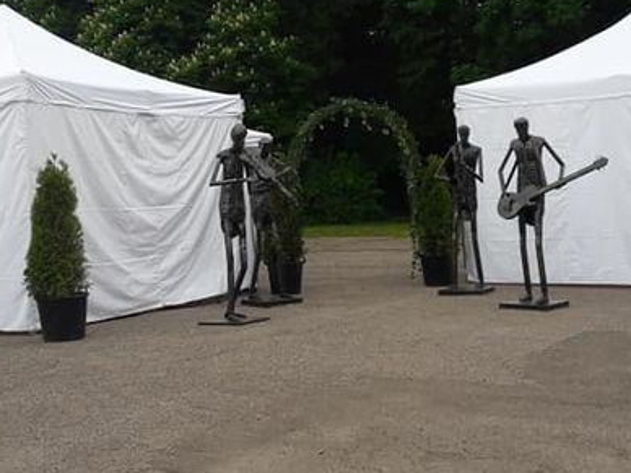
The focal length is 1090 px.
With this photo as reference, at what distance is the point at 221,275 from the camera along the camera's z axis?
13476mm

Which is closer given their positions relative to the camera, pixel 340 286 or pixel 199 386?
pixel 199 386

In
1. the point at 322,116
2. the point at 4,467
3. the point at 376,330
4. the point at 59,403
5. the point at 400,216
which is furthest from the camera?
the point at 400,216

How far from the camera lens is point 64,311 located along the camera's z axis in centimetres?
982

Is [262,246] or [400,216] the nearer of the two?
[262,246]

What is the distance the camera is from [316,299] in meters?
12.9

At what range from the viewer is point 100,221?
11.4m

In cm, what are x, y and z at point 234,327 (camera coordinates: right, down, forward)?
(-78, 88, 1058)

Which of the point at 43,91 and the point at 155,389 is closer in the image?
the point at 155,389

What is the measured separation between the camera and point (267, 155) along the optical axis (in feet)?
42.2

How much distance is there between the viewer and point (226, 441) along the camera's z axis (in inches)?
236

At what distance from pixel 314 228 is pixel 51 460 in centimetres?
2221

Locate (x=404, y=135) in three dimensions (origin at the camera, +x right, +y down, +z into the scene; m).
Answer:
(1.21, -1.38, 14.92)

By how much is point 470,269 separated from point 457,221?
1.52 meters

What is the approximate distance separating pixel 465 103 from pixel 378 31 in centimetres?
1788

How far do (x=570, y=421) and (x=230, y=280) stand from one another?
510 centimetres

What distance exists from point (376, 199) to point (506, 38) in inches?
238

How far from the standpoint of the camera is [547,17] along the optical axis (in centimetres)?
2513

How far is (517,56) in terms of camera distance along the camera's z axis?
85.0 ft

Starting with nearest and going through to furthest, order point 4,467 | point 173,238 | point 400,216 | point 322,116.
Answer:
point 4,467 → point 173,238 → point 322,116 → point 400,216

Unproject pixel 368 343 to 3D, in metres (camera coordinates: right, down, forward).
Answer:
(0.44, 0.89, 9.14)

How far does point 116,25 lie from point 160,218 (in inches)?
552

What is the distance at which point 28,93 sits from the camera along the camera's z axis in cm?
1048
